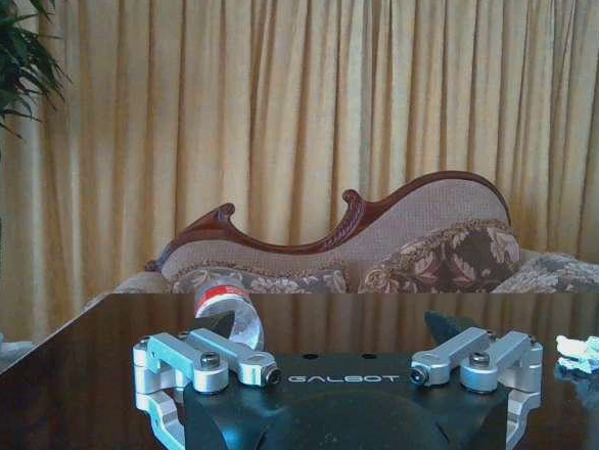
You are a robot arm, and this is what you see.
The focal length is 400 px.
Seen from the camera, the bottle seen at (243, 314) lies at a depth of 0.39 m.
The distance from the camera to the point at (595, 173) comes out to 2.55 m.
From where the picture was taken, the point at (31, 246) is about 2.16 m away.
